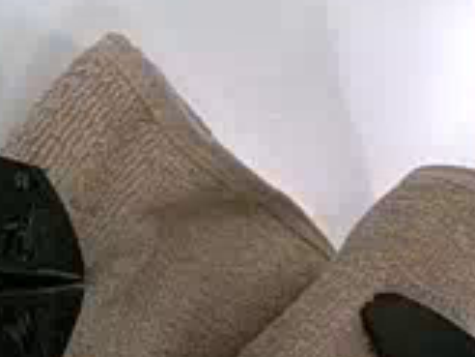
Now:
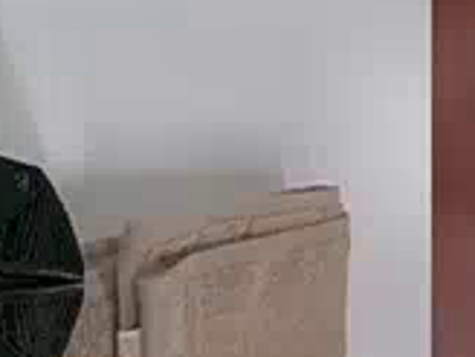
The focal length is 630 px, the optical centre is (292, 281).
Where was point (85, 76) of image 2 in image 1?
out of view
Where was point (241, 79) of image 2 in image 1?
out of view
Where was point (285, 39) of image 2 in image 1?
out of view
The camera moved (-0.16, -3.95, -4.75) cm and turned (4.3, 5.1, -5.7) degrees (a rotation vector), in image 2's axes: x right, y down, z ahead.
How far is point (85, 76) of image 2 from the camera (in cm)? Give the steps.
Match in image 1: out of view, so can't triangulate
Depth by eye ≈ 24.1 cm
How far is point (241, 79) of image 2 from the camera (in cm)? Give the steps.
Match in image 1: out of view, so can't triangulate
Depth by eye ≈ 30.9 cm
